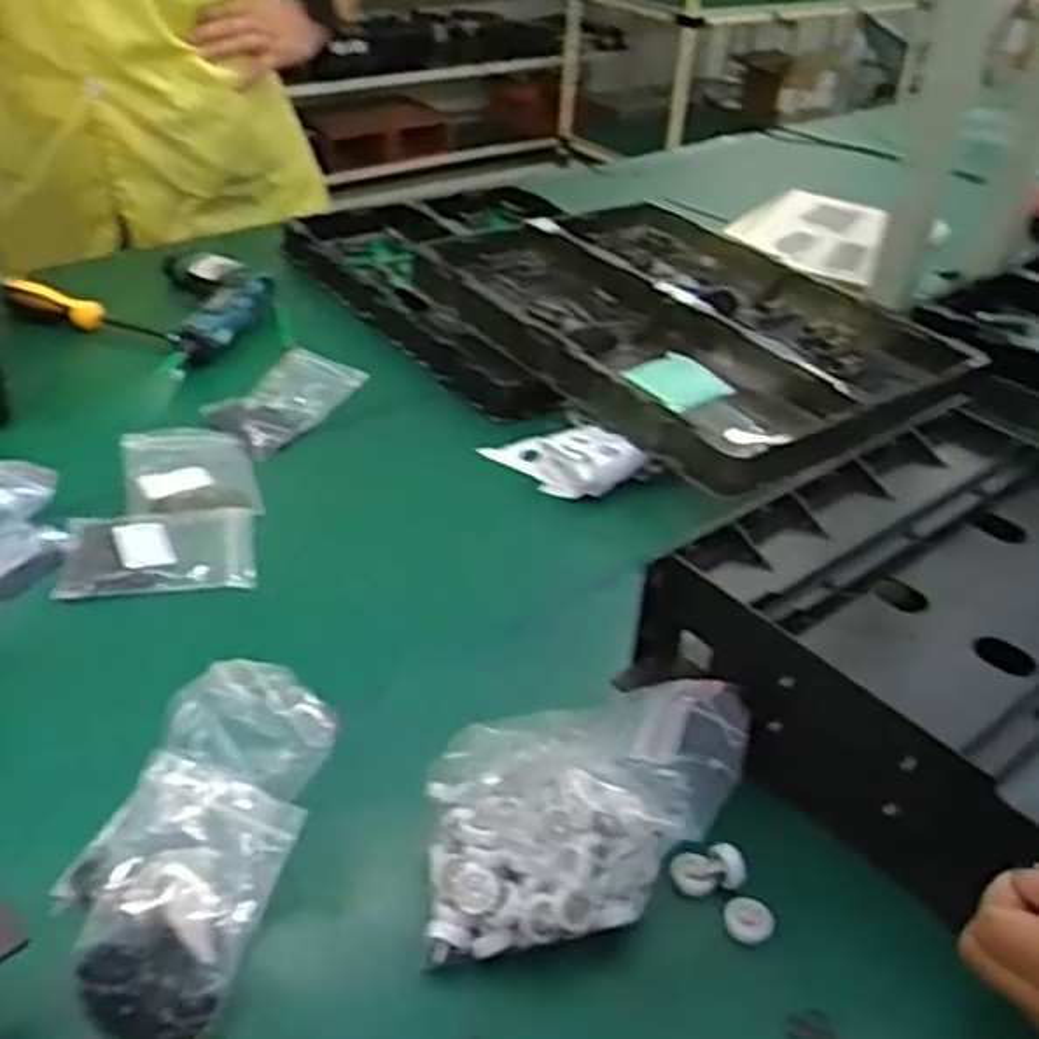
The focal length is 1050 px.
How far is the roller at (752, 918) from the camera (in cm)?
54.5
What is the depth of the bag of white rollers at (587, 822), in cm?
52.7
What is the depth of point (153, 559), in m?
0.766
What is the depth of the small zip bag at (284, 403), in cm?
95.7
